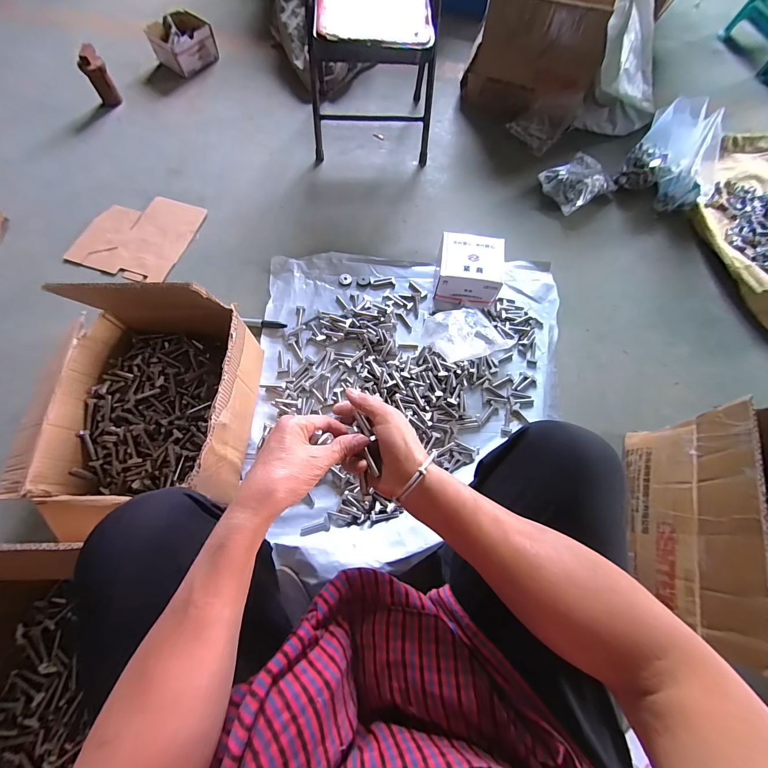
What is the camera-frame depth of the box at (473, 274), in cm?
80.7
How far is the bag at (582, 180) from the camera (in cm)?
94.0
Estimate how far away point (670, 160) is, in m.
0.822
